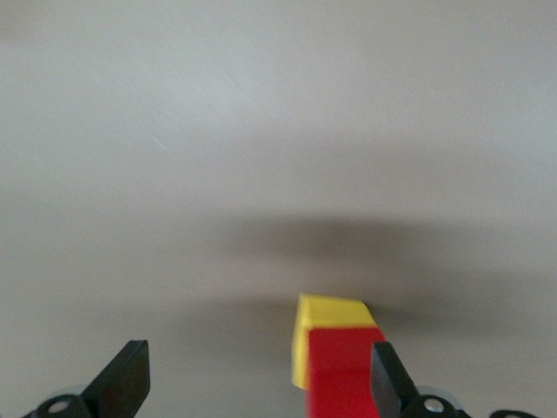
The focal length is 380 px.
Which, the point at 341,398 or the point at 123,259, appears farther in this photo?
the point at 123,259

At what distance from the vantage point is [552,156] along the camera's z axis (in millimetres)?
271

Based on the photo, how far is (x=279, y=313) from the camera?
0.972ft

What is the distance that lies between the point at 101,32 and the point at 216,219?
0.16 metres

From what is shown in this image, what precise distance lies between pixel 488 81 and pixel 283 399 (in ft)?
0.95

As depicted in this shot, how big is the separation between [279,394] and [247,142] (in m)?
0.20

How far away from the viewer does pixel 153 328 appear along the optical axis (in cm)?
30.1

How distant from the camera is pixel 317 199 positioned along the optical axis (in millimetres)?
281

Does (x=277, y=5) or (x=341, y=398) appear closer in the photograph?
(x=341, y=398)

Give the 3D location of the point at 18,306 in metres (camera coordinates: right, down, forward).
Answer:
(-0.207, 0.078, 0.301)

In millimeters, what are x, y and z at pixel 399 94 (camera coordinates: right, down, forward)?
(86, -82, 268)

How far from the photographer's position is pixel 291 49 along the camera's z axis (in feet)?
0.87

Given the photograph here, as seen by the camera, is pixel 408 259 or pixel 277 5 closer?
pixel 277 5

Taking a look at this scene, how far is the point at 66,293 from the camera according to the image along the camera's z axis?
11.75 inches

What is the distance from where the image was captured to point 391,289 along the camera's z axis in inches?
11.39

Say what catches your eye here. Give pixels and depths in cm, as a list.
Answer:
- red block (342,379): 20.0 cm
- yellow block (332,313): 26.4 cm

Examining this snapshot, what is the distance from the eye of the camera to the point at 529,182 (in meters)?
0.27

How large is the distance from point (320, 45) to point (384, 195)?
0.387 ft
